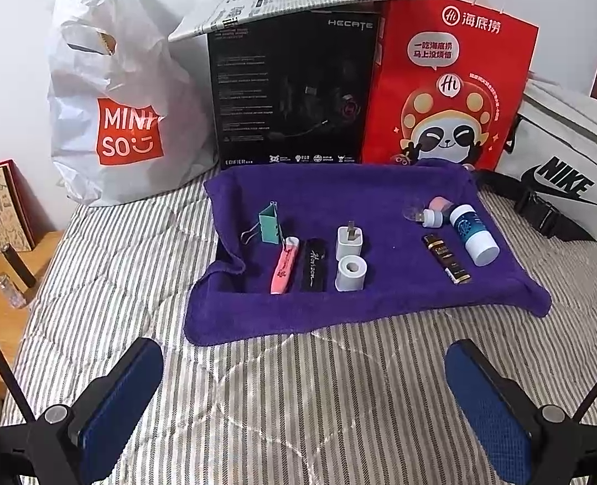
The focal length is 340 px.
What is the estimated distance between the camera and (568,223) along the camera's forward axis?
398 millimetres

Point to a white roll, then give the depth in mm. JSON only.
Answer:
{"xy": [351, 273], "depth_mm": 324}

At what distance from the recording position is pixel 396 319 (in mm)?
325

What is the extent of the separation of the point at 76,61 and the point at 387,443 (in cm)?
45.5

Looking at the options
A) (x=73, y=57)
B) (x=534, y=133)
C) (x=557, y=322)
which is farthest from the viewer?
(x=534, y=133)

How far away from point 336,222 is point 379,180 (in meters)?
0.096

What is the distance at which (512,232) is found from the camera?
0.420 m

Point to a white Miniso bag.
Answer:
[116,104]

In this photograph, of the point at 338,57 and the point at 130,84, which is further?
the point at 338,57

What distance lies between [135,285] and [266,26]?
336 millimetres

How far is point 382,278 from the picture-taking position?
1.166 feet

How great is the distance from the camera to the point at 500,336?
307mm

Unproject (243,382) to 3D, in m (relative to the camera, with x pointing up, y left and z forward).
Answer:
(-0.124, 0.049, 0.281)

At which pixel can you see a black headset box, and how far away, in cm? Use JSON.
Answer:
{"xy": [292, 93], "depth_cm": 41.0}

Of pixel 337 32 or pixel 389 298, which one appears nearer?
pixel 389 298

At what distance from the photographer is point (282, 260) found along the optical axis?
14.02 inches

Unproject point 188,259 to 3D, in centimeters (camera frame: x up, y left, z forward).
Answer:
(-1.9, 12.6, 37.8)

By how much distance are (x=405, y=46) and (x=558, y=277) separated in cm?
36.4

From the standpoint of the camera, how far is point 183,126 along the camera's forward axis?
1.288 feet

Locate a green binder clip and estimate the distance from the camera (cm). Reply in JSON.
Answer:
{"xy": [269, 222], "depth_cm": 36.7}

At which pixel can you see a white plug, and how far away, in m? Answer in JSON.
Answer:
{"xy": [349, 240], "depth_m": 0.355}

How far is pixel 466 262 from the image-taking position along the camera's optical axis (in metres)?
0.371

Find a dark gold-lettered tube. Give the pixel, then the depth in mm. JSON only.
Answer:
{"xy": [445, 259], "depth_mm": 365}
